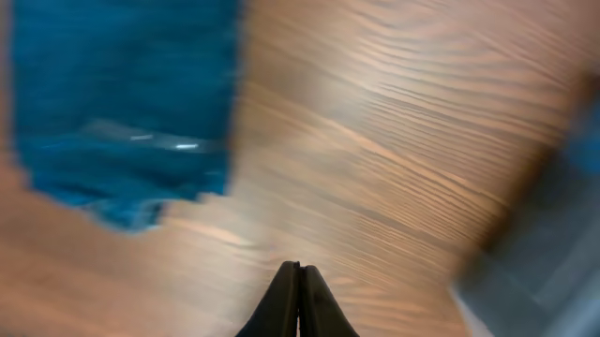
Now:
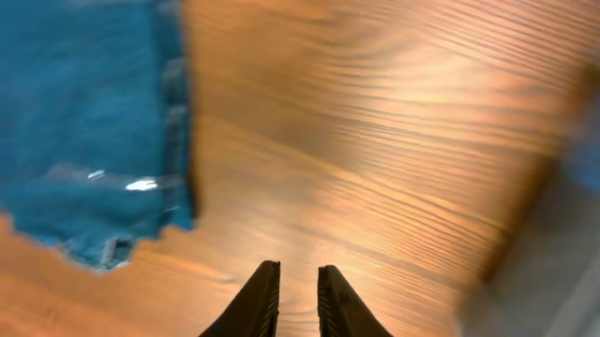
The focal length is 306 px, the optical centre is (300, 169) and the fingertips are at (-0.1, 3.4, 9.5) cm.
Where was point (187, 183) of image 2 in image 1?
[229, 149]
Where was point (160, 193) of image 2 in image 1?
[203, 157]
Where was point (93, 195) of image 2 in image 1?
[134, 155]
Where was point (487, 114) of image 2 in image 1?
[504, 104]
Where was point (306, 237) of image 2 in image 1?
[328, 204]
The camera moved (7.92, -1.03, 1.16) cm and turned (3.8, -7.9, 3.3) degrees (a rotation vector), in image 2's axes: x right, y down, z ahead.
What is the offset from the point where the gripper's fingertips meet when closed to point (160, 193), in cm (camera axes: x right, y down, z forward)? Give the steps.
In image 1: (203, 157)
Lens distortion: small
With the camera's turn undone = (203, 157) rotated by (-3.8, 7.9, -3.3) degrees = (248, 182)
Shift in x = 248 − 160 = 88 px
Pixels from centre = 248 − 300 = -52 px
Depth = (focal length × move right − pixels from centre × move ahead) ÷ shift = (306 × 7.92 − (-52) × 1.16) ÷ 88 = (2423.52 − (-60.32)) ÷ 88 = 2483.84 ÷ 88 = 28.2 cm
Right of the camera = (x − centre x) × depth ÷ focal length = (160 − 300) × 28.2 ÷ 306 = -12.9 cm
Down from the camera = (y − centre y) × depth ÷ focal length = (193 − 169) × 28.2 ÷ 306 = 2.2 cm
Offset = (right, down, depth) − fingertips = (-12.9, 2.2, 28.2) − (-0.1, 3.4, 9.5) = (-12.8, -1.2, 18.7) cm
If I closed now, would that point be between the fingertips? no
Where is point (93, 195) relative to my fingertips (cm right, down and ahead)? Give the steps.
In image 1: (134, 155)
Lens distortion: small
With the camera's turn undone = (134, 155) rotated by (-3.8, 7.9, -3.3) degrees = (185, 183)
Shift in x = 185 − 93 = 92 px
Pixels from centre = 185 − 300 = -115 px
Depth = (focal length × move right − pixels from centre × move ahead) ÷ shift = (306 × 7.92 − (-115) × 1.16) ÷ 92 = (2423.52 − (-133.4)) ÷ 92 = 2556.92 ÷ 92 = 27.8 cm
Right of the camera ≈ -19.2 cm
Down from the camera ≈ 2.4 cm
Offset = (right, down, depth) − fingertips = (-19.2, 2.4, 27.8) − (-0.1, 3.4, 9.5) = (-19.1, -1.0, 18.3) cm
If I closed now, would that point be between the fingertips? no
